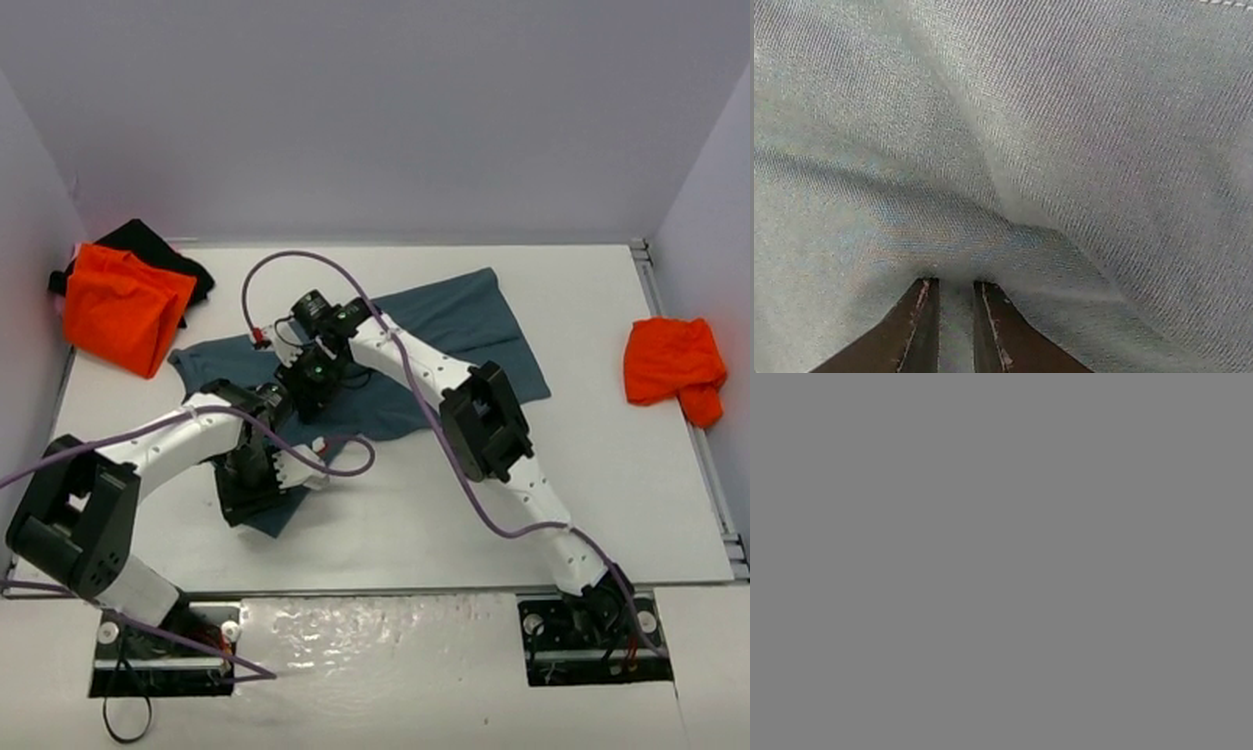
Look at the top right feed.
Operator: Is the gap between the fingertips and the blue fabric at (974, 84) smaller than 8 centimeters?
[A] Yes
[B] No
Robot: [A] Yes
